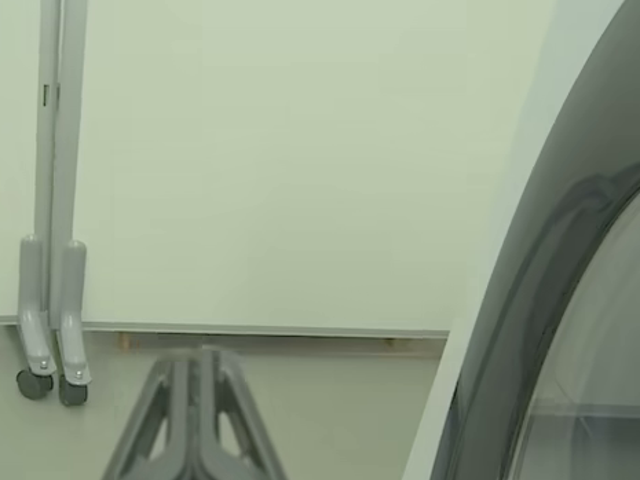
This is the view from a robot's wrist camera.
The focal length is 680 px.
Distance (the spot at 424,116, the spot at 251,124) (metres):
0.3
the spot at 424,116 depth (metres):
1.4
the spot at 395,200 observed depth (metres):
1.4
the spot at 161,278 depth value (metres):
1.3
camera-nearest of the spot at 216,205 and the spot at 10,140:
spot at 10,140
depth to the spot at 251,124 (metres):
1.2
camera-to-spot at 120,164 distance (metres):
1.2
